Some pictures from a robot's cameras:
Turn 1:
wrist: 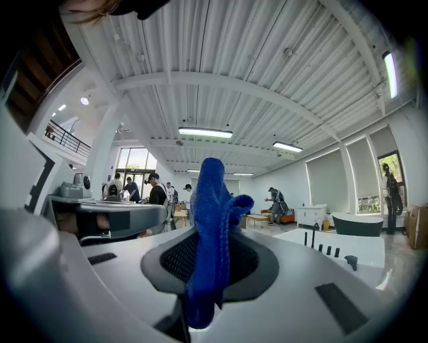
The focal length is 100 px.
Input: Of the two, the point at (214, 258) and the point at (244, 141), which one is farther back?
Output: point at (244, 141)
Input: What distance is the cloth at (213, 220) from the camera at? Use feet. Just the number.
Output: 0.3
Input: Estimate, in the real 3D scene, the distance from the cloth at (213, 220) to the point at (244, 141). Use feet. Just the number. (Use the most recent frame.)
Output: 10.7
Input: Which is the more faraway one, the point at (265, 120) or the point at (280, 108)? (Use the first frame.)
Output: point at (265, 120)
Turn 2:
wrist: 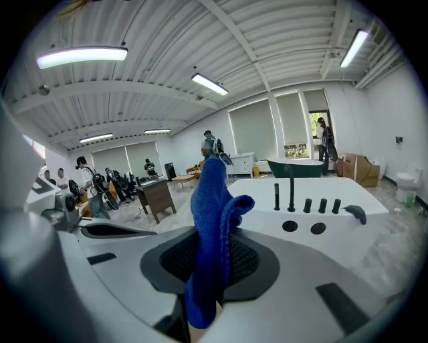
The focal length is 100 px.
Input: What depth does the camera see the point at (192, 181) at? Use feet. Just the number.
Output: 14.7
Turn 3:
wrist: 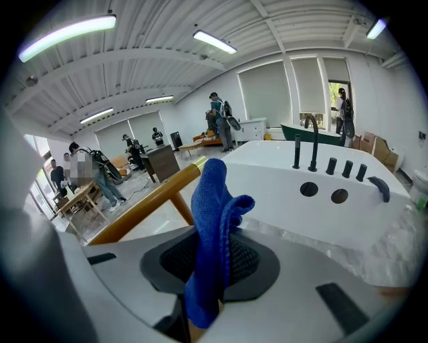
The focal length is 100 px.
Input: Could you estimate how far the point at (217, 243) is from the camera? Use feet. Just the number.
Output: 0.3
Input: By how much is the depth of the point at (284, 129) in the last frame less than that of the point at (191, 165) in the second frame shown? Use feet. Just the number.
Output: 11.6
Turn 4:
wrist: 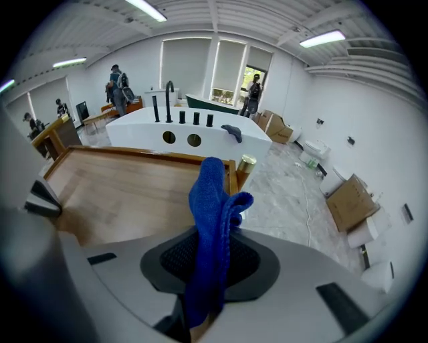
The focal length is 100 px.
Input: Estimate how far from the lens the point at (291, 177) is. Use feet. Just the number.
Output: 4.6
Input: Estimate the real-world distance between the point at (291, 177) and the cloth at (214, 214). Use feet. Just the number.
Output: 6.0
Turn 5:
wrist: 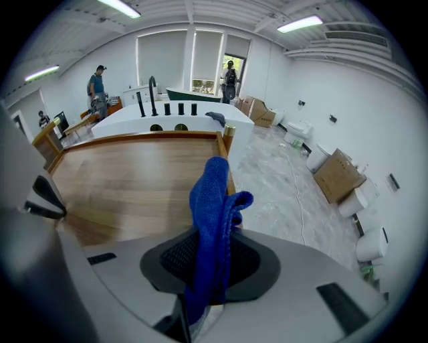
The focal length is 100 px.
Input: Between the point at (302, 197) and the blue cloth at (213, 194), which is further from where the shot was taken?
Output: point at (302, 197)
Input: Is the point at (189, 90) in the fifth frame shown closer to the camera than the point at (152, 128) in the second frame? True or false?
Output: True
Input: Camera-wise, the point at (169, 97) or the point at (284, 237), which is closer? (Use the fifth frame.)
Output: point at (284, 237)
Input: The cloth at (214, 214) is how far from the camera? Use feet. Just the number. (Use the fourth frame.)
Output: 0.3
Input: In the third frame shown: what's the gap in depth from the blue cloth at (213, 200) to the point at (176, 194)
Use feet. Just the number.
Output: 0.2
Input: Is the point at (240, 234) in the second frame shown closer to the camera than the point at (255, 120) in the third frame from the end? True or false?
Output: True
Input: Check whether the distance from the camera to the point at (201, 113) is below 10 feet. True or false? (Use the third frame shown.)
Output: False
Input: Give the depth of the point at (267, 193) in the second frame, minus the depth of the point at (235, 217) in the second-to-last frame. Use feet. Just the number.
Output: 2.6
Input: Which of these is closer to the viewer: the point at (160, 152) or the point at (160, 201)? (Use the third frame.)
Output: point at (160, 201)
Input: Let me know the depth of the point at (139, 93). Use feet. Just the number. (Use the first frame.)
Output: 4.5
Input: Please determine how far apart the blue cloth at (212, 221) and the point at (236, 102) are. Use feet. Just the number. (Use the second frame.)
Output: 13.7
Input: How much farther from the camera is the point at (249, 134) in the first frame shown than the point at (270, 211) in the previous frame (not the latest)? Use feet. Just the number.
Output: 5.7
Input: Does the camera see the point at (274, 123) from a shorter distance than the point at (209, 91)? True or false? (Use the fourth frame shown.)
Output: True
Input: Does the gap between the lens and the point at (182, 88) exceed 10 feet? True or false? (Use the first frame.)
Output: False
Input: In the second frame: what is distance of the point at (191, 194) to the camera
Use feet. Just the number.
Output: 9.9
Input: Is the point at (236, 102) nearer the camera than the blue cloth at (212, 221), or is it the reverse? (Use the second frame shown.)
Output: blue cloth at (212, 221)
